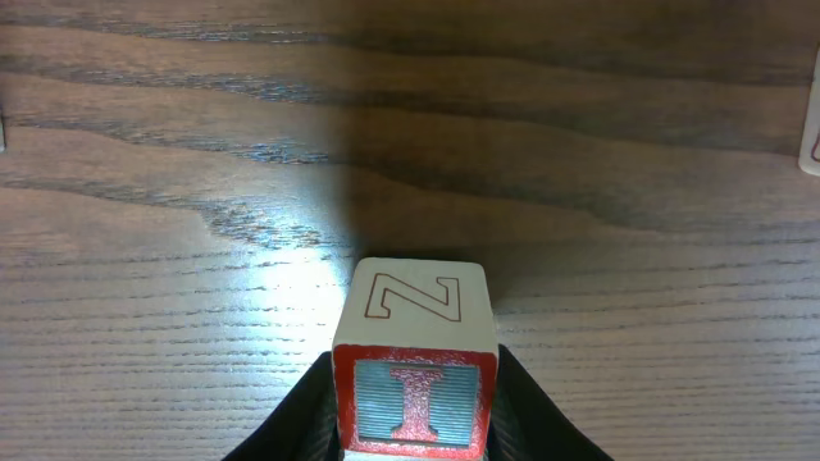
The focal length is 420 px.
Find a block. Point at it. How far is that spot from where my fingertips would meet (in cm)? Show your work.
Where the fingertips would meet: at (405, 381), depth ≈ 9.5 cm
Block: at (414, 341), depth ≈ 7.3 cm
Forward = object depth − fingertip depth = 7.3 − 9.5 = -2.2 cm
Right of the fingertips ≈ 0.2 cm
Down from the fingertips ≈ -1.5 cm
Total distance = √(forward² + right² + down²) = √((-2.2)² + 0.2² + (-1.5)²) = 2.7 cm
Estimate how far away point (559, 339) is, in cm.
11.1
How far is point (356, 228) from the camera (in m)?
0.100
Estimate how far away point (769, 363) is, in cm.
11.3
